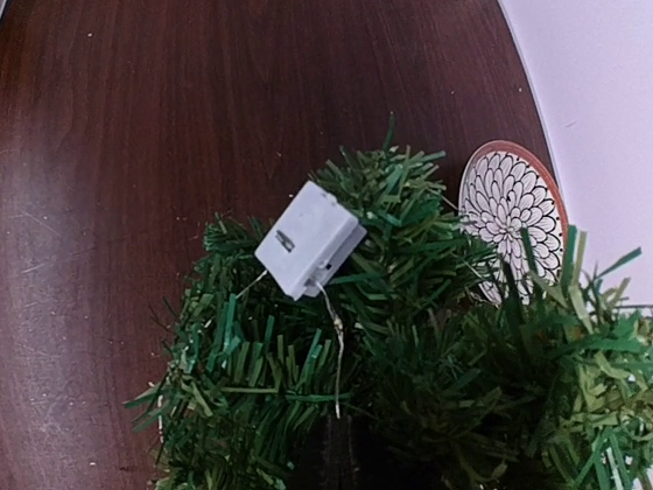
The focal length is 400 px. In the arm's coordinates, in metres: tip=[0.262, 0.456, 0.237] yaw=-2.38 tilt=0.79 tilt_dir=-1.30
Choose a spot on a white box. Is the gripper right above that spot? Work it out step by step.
White box: pixel (309, 237)
Where the gripper would land: (318, 425)
Offset right in the picture: about -0.007 m
Offset up in the picture: about 0.052 m
Picture right, in the arm's axes = (cos(yaw), sin(yaw)) = (cos(-2.38), sin(-2.38)) = (-0.724, -0.690)
Picture up, in the arm's axes = (-sin(yaw), cos(yaw)) = (0.690, -0.724)
Move = offset right * picture right + offset up * picture up = -0.007 * (-0.724, -0.690) + 0.052 * (0.690, -0.724) = (0.041, -0.033) m
Target = tip + move = (0.262, 0.456) + (0.041, -0.033) = (0.303, 0.423) m
Length of the move = sqrt(0.041^2 + (-0.033)^2) = 0.053 m
Lined up (within 0.02 m)? 0.053 >= 0.02, so no
